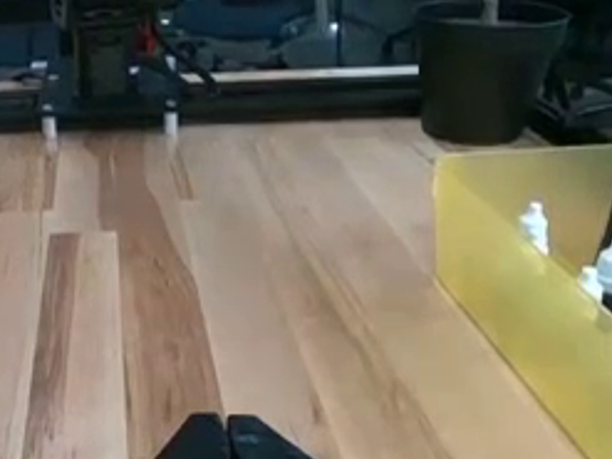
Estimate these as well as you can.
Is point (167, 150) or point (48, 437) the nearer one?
Point (48, 437)

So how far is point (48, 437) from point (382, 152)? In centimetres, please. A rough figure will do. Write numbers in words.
Forty-three centimetres

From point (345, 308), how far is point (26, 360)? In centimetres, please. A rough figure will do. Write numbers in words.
Eighteen centimetres

